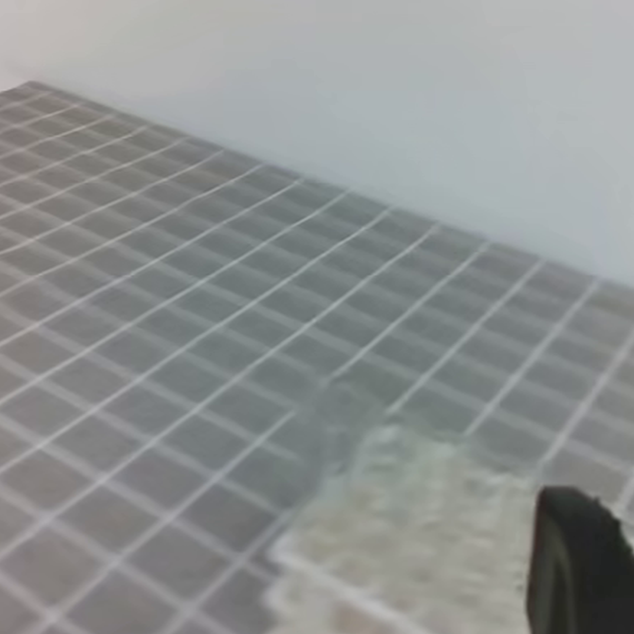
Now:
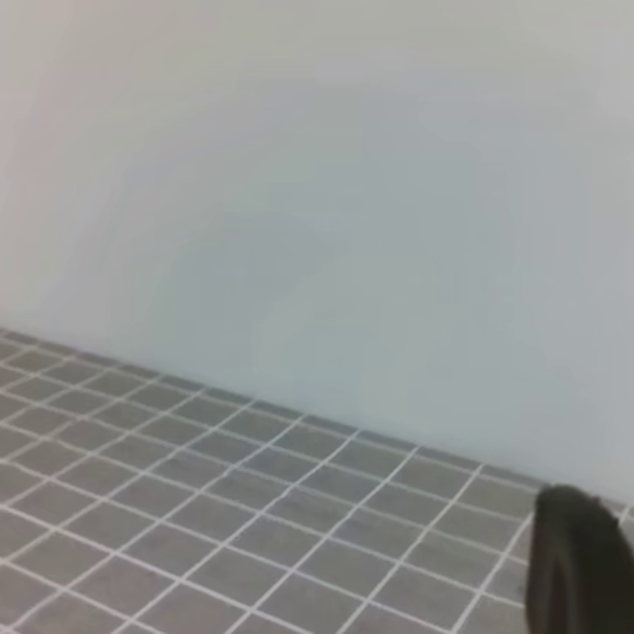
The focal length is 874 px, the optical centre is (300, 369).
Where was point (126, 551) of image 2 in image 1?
[259, 303]
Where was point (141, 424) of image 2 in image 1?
[253, 205]
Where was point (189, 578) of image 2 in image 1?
[313, 327]
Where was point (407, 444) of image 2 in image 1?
[480, 240]
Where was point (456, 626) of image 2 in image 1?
[522, 376]
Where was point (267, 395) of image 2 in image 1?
[358, 189]
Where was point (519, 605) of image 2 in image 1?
[571, 367]
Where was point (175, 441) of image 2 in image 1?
[284, 222]
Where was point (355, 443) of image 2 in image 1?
[436, 235]
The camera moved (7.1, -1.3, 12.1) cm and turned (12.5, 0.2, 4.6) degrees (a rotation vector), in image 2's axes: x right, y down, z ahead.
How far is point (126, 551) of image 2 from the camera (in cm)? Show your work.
Same point in image 1: (259, 303)
Lens distortion: small
Corrected for the turn = (259, 303) rotated by (-12.5, -0.2, -4.6) degrees = (258, 498)
Shift in x = 258 - 126 = 132 px
Pixels from centre = 258 - 300 = -42 px
Depth = (focal length × move right - pixels from centre × move ahead) / shift = (874 × 7.1 - (-42) × 12.1) / 132 = (6205.4 - (-508.2)) / 132 = 6713.6 / 132 = 50.9 cm
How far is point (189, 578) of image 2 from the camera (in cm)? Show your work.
Same point in image 1: (313, 327)
Lens distortion: small
Corrected for the turn = (313, 327) rotated by (-12.5, -0.2, -4.6) degrees = (314, 518)
Shift in x = 314 - 189 = 125 px
Pixels from centre = 314 - 300 = 14 px
Depth = (focal length × move right - pixels from centre × move ahead) / shift = (874 × 7.1 - 14 × 12.1) / 125 = (6205.4 - 169.4) / 125 = 6036 / 125 = 48.3 cm
